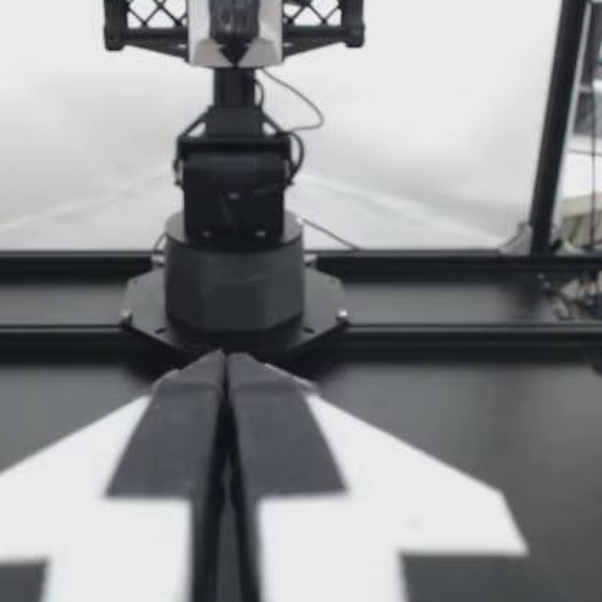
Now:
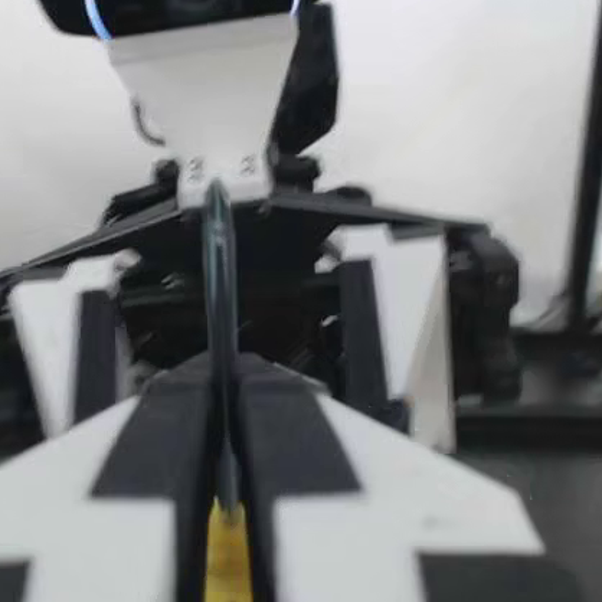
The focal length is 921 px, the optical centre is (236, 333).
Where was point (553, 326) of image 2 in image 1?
[519, 250]
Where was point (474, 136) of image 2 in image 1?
[451, 76]
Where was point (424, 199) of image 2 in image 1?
[405, 134]
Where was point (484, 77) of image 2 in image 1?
[460, 22]
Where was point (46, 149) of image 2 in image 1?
[62, 90]
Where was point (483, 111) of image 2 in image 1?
[459, 54]
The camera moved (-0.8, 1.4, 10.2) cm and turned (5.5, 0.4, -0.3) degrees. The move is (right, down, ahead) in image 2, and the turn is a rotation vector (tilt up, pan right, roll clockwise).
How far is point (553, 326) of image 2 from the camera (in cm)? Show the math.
Same point in image 1: (519, 250)
Lens distortion: small
Without the rotation = (519, 250) rotated by (-5.5, -0.4, 0.3) degrees = (511, 340)
Shift in x = 511 − 553 = -42 px
Pixels from centre = 511 − 236 = 275 px
Depth = (focal length × move right − pixels from centre × move ahead) / shift = (921 × (-0.8) − 275 × 10.2) / (-42) = (-736.8 − 2805) / (-42) = -3541.8 / (-42) = 84.3 cm
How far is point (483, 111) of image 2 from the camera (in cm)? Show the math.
Same point in image 1: (459, 54)
Lens distortion: small
Without the rotation = (459, 54) rotated by (-5.5, -0.4, 0.3) degrees = (448, 150)
Shift in y = 150 − 111 = 39 px
Pixels from centre = 150 − 333 = -183 px
Depth = (focal length × move down − pixels from centre × move ahead) / shift = (921 × 1.4 − (-183) × 10.2) / 39 = (1289.4 − (-1866.6)) / 39 = 3156 / 39 = 80.9 cm
